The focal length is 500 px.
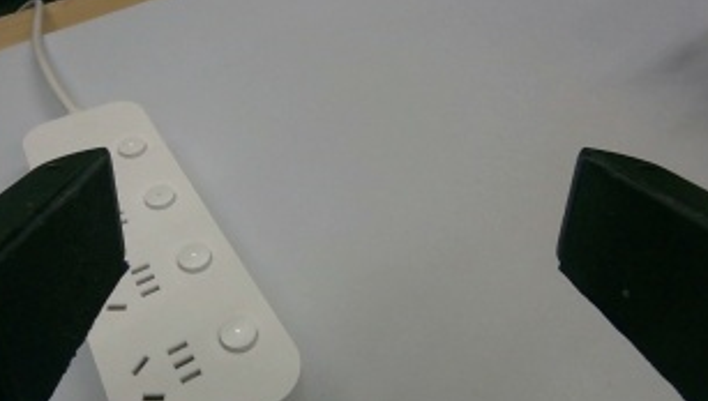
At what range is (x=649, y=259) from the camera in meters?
0.081

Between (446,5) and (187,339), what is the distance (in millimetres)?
412

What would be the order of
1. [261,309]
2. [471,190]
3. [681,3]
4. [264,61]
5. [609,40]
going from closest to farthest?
[261,309] → [471,190] → [264,61] → [609,40] → [681,3]

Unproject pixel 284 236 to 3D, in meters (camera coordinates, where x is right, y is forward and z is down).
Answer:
(-0.038, 0.270, 0.019)

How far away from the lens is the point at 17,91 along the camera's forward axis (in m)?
0.333

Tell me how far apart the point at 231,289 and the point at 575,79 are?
323 mm

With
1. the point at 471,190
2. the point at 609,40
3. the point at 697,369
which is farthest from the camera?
the point at 609,40

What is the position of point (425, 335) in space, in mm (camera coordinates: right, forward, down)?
(32, 235, 62)

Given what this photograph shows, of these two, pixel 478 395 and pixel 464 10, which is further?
pixel 464 10

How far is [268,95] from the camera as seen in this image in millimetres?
362

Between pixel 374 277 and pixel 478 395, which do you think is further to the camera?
pixel 374 277

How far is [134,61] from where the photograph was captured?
0.381m

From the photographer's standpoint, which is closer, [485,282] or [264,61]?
[485,282]

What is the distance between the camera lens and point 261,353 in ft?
0.604

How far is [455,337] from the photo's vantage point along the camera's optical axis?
9.25 inches

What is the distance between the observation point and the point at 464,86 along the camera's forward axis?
38.5 cm

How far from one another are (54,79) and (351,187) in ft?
0.686

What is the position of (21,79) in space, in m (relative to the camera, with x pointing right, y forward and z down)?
(-0.242, 0.341, -0.088)

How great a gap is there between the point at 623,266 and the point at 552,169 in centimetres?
25.3

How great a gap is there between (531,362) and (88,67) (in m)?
0.361

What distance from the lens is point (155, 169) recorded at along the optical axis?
246mm

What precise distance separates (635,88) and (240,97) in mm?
296

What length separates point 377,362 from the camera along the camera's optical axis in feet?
0.732
